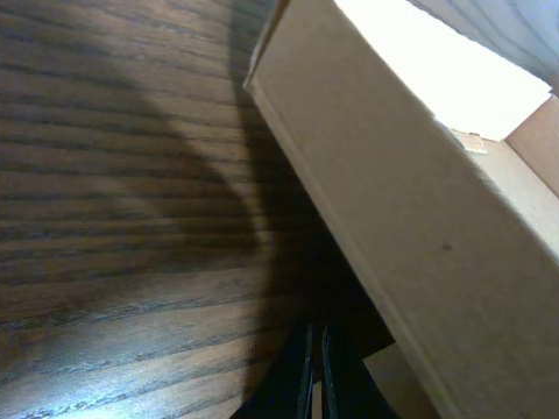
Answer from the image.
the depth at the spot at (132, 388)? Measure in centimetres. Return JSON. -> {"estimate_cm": 10.8}
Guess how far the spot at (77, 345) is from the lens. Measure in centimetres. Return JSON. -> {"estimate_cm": 10.0}
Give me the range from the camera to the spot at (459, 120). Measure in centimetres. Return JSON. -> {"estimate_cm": 18.8}
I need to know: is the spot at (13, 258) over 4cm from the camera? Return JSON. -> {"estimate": true}
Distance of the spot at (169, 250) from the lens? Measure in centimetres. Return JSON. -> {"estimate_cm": 11.4}
